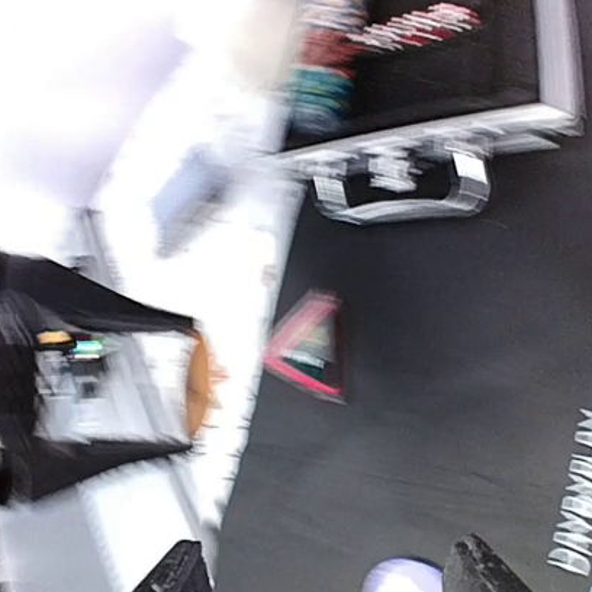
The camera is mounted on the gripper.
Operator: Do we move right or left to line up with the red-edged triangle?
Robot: Left
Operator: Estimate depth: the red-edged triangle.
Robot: 0.308 m
